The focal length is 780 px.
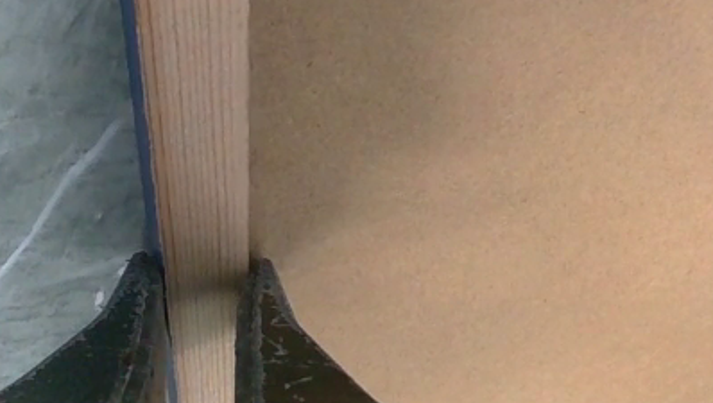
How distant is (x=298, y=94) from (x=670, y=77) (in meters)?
0.08

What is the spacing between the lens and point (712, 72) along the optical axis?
6.69 inches

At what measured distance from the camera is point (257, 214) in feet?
0.48

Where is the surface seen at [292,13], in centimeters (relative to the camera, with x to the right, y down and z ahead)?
(-1.0, -3.0, 12.1)

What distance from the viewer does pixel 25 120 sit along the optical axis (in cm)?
11.8

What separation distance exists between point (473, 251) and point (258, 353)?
3.71 inches

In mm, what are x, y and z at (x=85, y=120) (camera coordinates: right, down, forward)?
(-45, -13, 123)

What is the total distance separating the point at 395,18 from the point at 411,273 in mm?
66

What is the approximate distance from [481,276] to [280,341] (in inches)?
3.83

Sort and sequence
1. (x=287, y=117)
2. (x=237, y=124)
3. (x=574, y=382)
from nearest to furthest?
(x=237, y=124), (x=287, y=117), (x=574, y=382)

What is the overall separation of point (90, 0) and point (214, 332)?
52 millimetres

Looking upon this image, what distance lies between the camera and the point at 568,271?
201 millimetres

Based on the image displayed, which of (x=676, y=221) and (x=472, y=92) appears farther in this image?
(x=676, y=221)

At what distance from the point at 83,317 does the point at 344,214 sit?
58 millimetres

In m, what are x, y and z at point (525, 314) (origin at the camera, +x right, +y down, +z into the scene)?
(0.042, 0.029, 0.207)

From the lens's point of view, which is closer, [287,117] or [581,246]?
[287,117]

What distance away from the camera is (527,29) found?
14.2cm

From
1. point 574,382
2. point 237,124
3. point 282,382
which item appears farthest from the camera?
point 574,382

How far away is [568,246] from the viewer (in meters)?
0.19

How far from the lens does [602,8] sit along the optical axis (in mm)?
146

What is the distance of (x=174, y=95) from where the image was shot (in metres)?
0.11

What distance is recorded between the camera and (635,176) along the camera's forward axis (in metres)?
0.18

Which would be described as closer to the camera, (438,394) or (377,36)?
(377,36)
